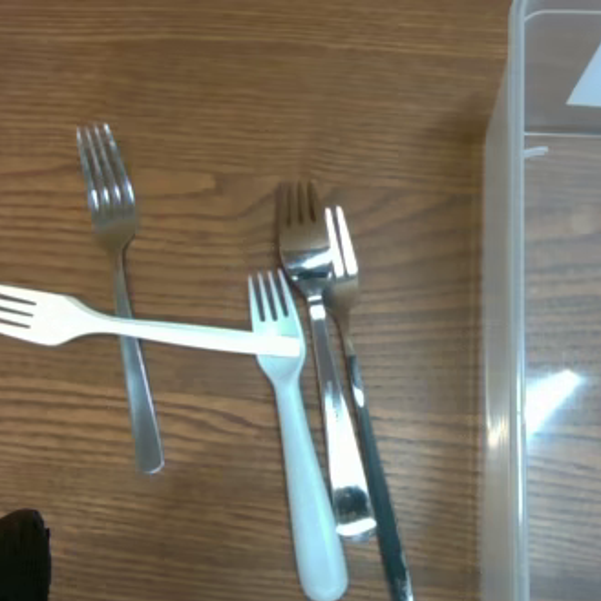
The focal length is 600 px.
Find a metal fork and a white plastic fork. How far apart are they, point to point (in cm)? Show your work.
Metal fork: pixel (305, 249), depth ≈ 30.8 cm
White plastic fork: pixel (44, 318), depth ≈ 30.5 cm
Offset in the image plane ≈ 14.0 cm
Depth offset = 30.8 - 30.5 = 0.3 cm
Distance = √(offset in the image plane² + depth offset²) = √(14.0² + 0.3²) = 14.0 cm
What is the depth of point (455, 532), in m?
0.284
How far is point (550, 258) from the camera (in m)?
0.318
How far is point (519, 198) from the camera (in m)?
0.220
